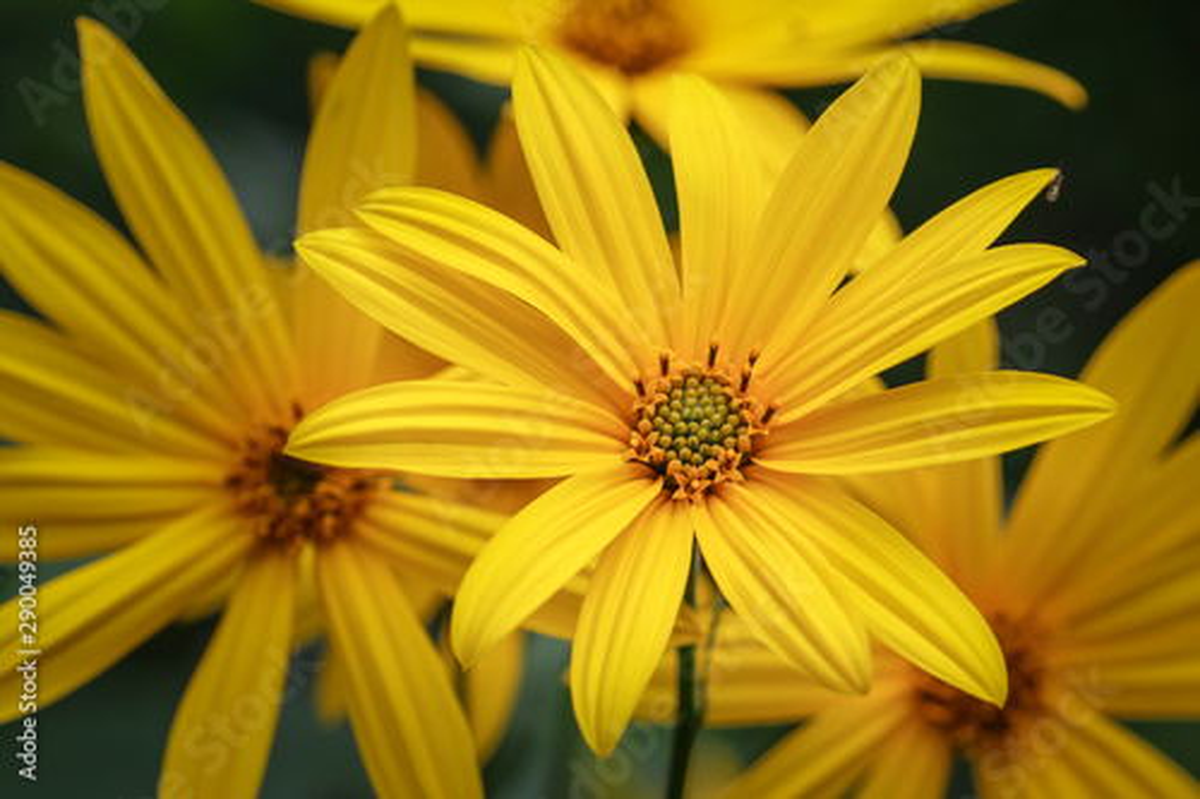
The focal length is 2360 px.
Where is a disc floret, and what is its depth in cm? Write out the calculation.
Pixel: (296, 490)
Edges: (234, 469), (361, 512)
Size in the image = sqrt((361 - 234)^2 + (512 - 469)^2) = 134 px
True size: about 1.4 cm
Depth = focal length * true size / size in the image = 2360 * 1.4 / 134 = 24.7 cm
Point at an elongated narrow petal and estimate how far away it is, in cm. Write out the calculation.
Pixel: (183, 214)
Edges: (82, 17), (284, 406)
Size in the image = sqrt((284 - 82)^2 + (406 - 17)^2) = 438 px
True size: about 4.5 cm
Depth = focal length * true size / size in the image = 2360 * 4.5 / 438 = 24.2 cm
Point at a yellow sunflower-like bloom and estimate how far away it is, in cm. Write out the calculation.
Pixel: (699, 380)
Edges: (310, 265), (1102, 416)
Size in the image = sqrt((1102 - 310)^2 + (416 - 265)^2) = 806 px
True size: about 7.6 cm
Depth = focal length * true size / size in the image = 2360 * 7.6 / 806 = 22.3 cm
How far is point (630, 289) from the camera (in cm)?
23.3
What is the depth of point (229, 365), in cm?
24.9
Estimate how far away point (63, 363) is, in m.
0.241
